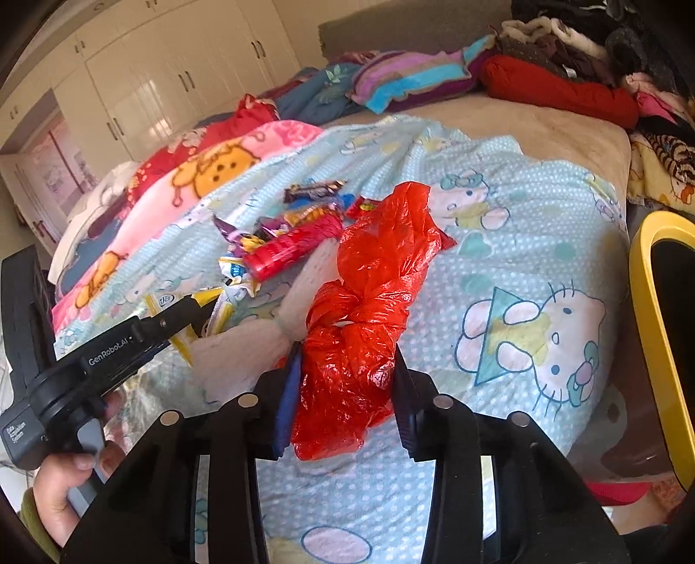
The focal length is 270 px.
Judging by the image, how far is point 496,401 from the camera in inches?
4.69

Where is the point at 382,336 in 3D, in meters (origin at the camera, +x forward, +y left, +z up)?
(0.111, -0.016, -0.022)

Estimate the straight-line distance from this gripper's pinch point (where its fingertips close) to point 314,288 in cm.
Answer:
5.8

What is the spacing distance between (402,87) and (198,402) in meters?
0.746

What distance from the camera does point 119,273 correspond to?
0.373 m

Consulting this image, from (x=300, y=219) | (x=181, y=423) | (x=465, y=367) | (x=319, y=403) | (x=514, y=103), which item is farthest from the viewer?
(x=514, y=103)

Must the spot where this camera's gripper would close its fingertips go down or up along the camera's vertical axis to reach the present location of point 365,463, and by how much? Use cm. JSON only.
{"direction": "down", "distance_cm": 5.7}

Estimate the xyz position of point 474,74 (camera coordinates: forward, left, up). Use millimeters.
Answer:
(541, -387, 633)

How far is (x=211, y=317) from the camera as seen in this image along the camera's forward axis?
177 mm

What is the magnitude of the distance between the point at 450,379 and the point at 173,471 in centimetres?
13.8

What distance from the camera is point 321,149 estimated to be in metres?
0.446

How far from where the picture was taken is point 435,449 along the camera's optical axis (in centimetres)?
6.3

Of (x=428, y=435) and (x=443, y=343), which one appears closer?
(x=428, y=435)

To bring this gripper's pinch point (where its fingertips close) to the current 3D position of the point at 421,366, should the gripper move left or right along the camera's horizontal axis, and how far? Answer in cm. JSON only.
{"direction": "right", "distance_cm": 4.3}

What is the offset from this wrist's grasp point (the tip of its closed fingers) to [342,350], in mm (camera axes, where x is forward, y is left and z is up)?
(-24, 2, 10)

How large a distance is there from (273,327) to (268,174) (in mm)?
376

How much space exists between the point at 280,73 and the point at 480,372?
3.150 m

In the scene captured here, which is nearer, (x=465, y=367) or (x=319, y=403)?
(x=319, y=403)

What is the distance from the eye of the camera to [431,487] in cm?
10.1

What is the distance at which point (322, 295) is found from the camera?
131 millimetres

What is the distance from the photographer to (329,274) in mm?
172

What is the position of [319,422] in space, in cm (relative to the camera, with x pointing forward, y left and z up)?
(9.9, 1.1, -5.7)

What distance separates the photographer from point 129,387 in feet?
0.692

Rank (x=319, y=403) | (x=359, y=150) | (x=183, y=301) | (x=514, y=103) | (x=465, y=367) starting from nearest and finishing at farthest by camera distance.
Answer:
(x=319, y=403), (x=465, y=367), (x=183, y=301), (x=359, y=150), (x=514, y=103)

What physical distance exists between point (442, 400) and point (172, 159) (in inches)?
33.28

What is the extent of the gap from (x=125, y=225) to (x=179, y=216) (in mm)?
169

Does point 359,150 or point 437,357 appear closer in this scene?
point 437,357
